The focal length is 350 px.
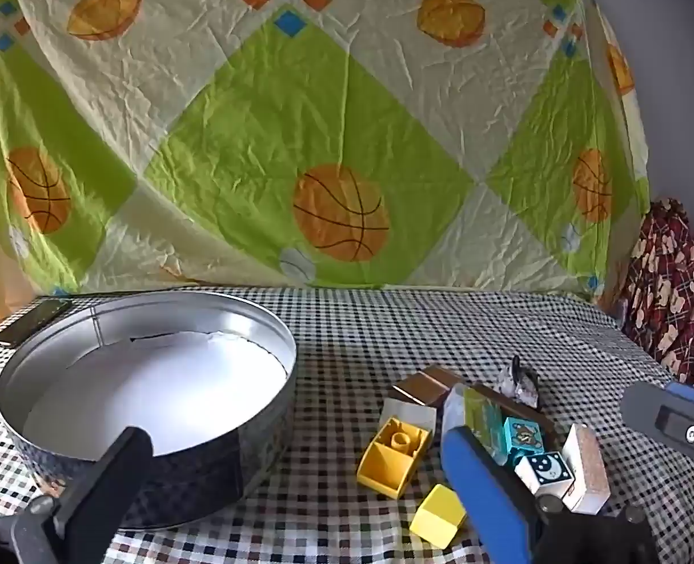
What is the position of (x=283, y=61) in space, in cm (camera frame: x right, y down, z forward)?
(-7.9, -33.2, 44.0)

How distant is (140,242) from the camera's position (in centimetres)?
49.7

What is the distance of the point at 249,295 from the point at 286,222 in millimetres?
131

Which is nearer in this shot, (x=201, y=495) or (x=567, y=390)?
(x=201, y=495)

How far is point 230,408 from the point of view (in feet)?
0.91

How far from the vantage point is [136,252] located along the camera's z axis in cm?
50.0

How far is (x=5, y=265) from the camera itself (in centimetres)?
42.9

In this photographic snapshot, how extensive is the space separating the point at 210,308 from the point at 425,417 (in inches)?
10.03

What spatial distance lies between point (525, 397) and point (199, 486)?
0.977 ft

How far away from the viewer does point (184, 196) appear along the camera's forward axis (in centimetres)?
48.7

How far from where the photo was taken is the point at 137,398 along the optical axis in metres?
0.27

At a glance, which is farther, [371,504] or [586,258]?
[586,258]

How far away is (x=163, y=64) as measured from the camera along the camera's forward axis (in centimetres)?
39.8

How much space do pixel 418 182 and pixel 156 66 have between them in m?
0.45

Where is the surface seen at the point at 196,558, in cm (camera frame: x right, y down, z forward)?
(-8.4, 16.1, 14.3)

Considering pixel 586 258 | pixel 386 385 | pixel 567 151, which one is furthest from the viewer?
pixel 586 258

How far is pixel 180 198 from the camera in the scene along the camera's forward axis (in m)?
0.49

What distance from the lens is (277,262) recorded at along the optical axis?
0.57m

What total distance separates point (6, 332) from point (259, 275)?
17.36 inches

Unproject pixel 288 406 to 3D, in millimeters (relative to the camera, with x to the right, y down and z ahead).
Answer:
(-41, 90, 239)

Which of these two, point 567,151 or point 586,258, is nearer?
point 567,151

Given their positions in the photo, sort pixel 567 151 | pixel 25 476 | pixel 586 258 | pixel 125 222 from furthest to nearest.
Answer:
pixel 586 258 > pixel 567 151 > pixel 125 222 > pixel 25 476

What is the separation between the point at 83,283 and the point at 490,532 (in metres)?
0.63
